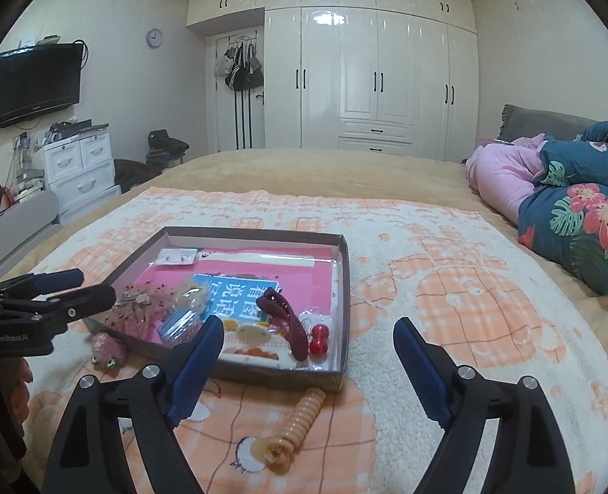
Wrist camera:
Point (315,197) lies at roughly 2.0 feet from the camera.
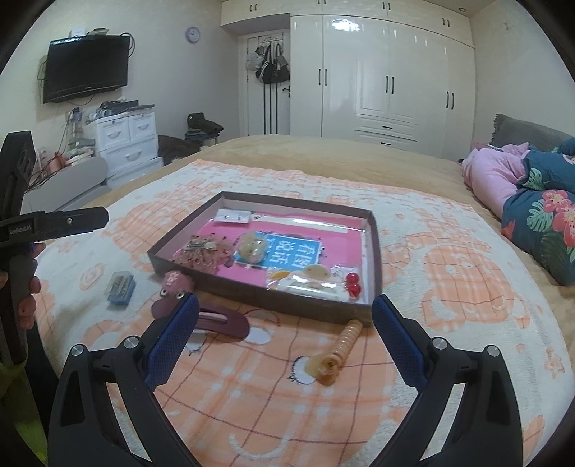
Point (117,174) lies at roughly 3.7 feet from the camera.
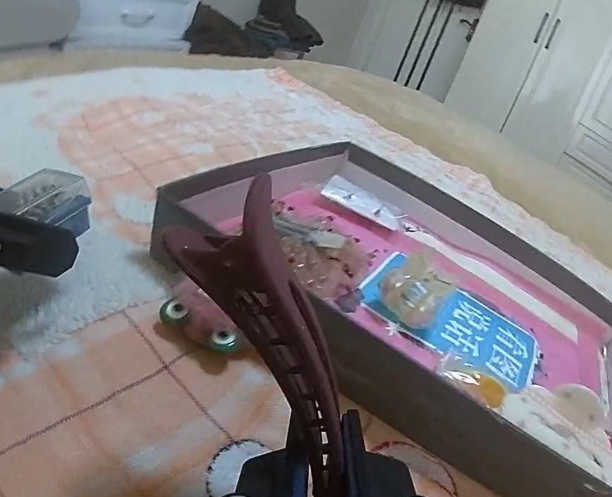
Point (81,486) lies at roughly 0.4 feet from the camera.
